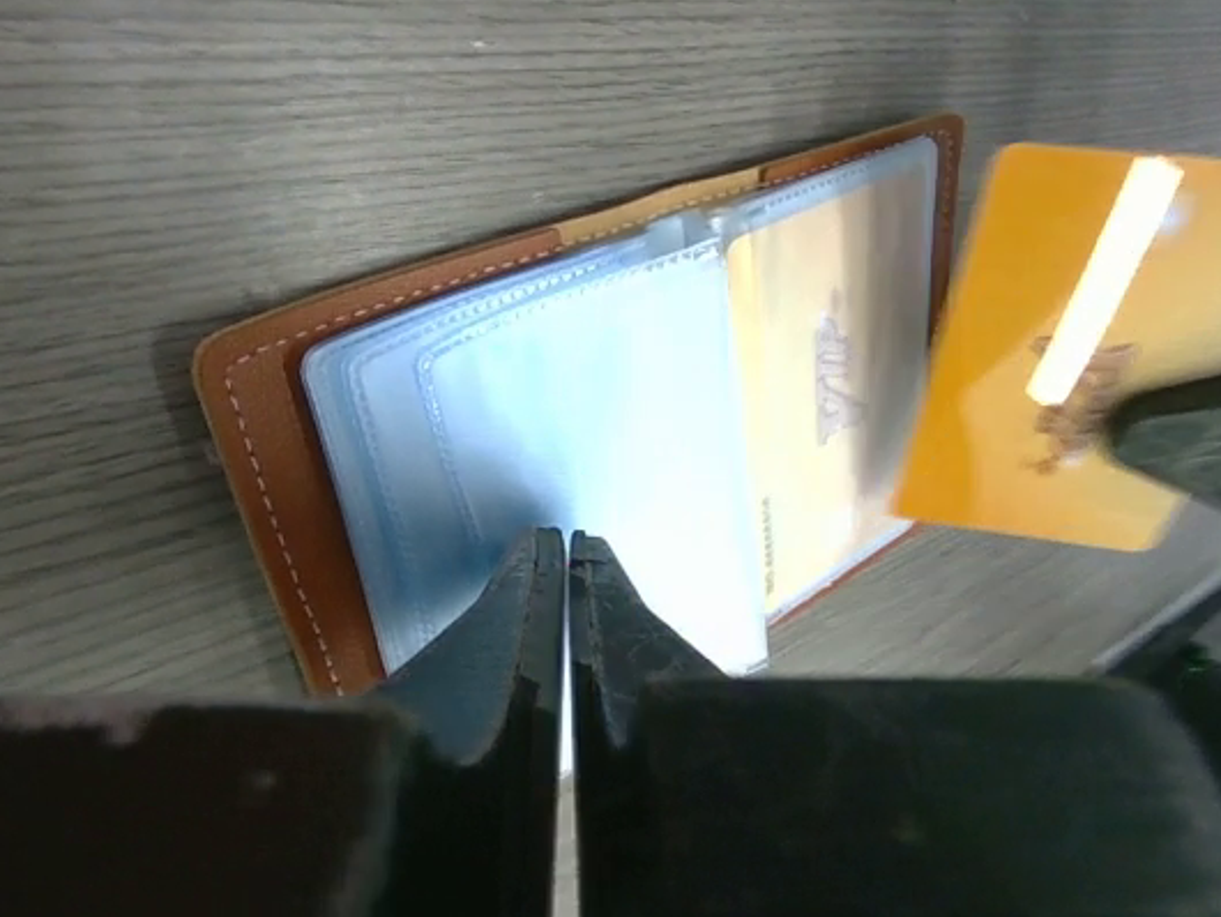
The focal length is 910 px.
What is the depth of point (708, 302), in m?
0.158
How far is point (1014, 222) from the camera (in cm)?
15.7
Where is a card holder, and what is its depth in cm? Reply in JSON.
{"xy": [270, 425], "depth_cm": 12.1}
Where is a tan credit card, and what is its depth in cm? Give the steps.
Position in the image: (1120, 275)
Opposite edges: (949, 300), (1219, 370)
Apparent size = sqrt((1219 - 949)^2 + (370 - 300)^2) = 279 px
Physical size ≈ 4.8 cm
Depth = focal length * physical size / apparent size = 910 * 4.8 / 279 = 15.7 cm
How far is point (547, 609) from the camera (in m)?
0.106
